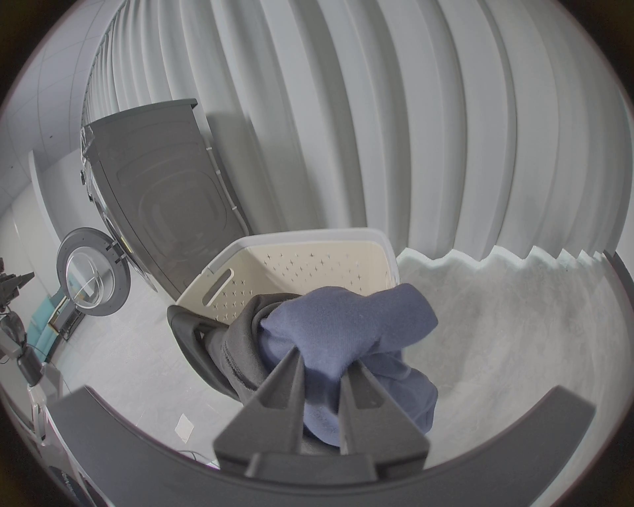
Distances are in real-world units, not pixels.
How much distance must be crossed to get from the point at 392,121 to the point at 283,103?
1.320ft

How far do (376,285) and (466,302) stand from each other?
43.5 centimetres

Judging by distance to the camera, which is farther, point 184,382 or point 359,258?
point 184,382

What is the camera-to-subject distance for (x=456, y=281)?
0.56 m

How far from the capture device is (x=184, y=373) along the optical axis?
1.592 feet

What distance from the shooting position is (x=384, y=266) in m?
0.28

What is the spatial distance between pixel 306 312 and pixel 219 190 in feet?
2.22

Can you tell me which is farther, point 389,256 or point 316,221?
point 316,221

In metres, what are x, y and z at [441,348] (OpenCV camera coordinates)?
(0.362, 0.280, 0.392)

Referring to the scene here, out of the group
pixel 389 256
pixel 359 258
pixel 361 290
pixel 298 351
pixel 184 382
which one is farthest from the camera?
pixel 184 382

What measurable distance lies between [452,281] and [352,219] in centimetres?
47.4

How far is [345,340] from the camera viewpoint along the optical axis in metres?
0.07

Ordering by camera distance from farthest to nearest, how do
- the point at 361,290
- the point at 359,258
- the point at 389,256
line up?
the point at 361,290
the point at 359,258
the point at 389,256

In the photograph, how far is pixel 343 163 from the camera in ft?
1.82

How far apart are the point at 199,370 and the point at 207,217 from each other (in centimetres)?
49.6

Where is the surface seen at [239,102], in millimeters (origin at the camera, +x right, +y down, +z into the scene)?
(-333, -638, 543)

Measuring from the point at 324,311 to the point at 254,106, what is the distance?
0.73 m

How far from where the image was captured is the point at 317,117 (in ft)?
1.55

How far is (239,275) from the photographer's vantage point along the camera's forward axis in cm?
42.9

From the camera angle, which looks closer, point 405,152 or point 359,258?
point 359,258

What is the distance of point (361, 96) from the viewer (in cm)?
40.5

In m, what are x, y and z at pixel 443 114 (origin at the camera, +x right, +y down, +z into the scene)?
(0.362, -0.399, 0.338)

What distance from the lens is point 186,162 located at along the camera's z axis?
1.461 ft
